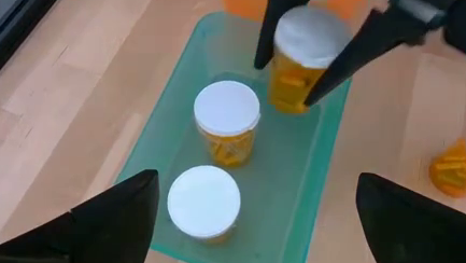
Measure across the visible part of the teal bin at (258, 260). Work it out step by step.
True size ≈ 15.4 cm
Edge pixels: (151, 114), (324, 184)
Size in pixels = √((324 - 151)² + (184 - 114)²) = 187 px
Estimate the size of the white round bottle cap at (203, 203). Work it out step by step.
True size ≈ 4.5 cm
Edge pixels: (203, 166), (203, 238)
Size in pixels = 238 - 166 = 72 px
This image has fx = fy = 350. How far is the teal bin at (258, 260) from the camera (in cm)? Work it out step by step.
Distance = focal length × true size / size in pixels = 350 × 15.4 / 187 = 28.8 cm
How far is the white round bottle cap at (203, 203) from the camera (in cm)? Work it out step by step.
Distance = focal length × true size / size in pixels = 350 × 4.5 / 72 = 21.9 cm
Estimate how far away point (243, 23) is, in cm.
28.1
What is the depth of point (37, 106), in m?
0.326
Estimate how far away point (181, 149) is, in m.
0.304
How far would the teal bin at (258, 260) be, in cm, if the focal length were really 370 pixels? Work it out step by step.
Distance = focal length × true size / size in pixels = 370 × 15.4 / 187 = 30.5 cm
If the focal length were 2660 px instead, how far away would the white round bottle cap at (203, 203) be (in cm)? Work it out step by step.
Distance = focal length × true size / size in pixels = 2660 × 4.5 / 72 = 166.2 cm
